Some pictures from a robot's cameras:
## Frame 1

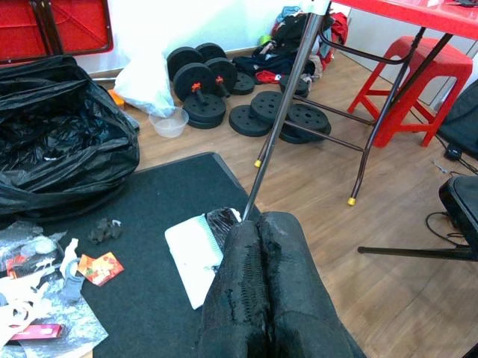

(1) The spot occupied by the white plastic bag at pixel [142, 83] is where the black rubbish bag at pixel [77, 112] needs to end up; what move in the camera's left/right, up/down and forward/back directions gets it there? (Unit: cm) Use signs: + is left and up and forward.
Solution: (-14.7, +18.5, +26.4)
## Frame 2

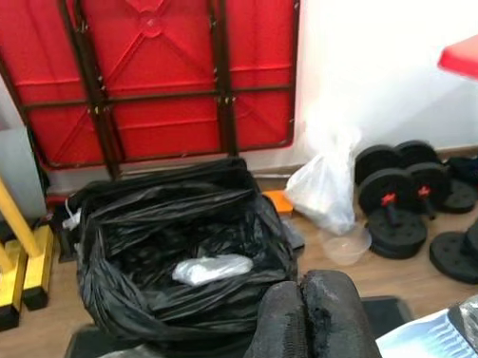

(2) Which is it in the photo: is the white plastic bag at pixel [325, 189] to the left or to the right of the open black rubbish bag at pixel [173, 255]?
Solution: right
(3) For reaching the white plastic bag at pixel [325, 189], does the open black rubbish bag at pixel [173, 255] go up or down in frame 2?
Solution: up
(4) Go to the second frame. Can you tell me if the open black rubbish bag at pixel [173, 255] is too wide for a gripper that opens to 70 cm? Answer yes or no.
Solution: No
